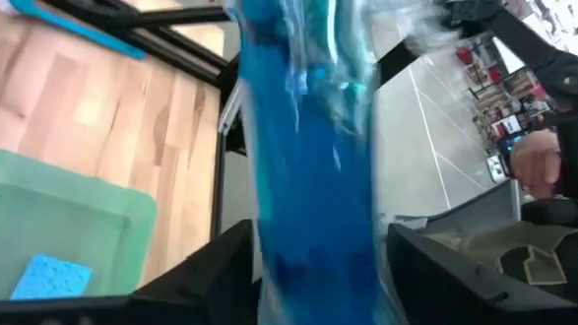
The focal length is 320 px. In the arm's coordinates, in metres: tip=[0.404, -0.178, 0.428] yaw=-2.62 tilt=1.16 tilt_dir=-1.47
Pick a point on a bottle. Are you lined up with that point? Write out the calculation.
Bottle: pixel (313, 167)
Where the gripper would land if it went straight down: below the image
Gap right in the image ≈ -0.026 m
Gap up in the image ≈ 0.005 m
Image right, in the arm's axes = (cos(yaw), sin(yaw)) = (cos(-2.62), sin(-2.62)) = (-0.867, -0.498)
Image up, in the arm's axes = (-sin(yaw), cos(yaw)) = (0.498, -0.867)
Move = gap right × image right + gap up × image up = -0.026 × (-0.867, -0.498) + 0.005 × (0.498, -0.867) = (0.025, 0.009) m
Target = tip + move = (0.404, -0.178) + (0.025, 0.009) = (0.429, -0.169) m
Distance to move = √(0.025² + 0.009²) = 0.027 m
Lined up (within 0.02 m)? 0.027 ≥ 0.02, so no
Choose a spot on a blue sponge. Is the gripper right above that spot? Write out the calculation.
Blue sponge: pixel (47, 279)
Where the gripper would land if it went straight down: below the image
Gap right in the image ≈ -0.037 m
Gap up in the image ≈ 0.074 m
Image right, in the arm's axes = (cos(yaw), sin(yaw)) = (cos(-2.62), sin(-2.62)) = (-0.867, -0.498)
Image up, in the arm's axes = (-sin(yaw), cos(yaw)) = (0.498, -0.867)
Move = gap right × image right + gap up × image up = -0.037 × (-0.867, -0.498) + 0.074 × (0.498, -0.867) = (0.069, -0.046) m
Target = tip + move = (0.404, -0.178) + (0.069, -0.046) = (0.473, -0.224) m
Distance to move = √(0.069² + (-0.046)²) = 0.083 m
Lined up (within 0.02 m)? 0.083 ≥ 0.02, so no
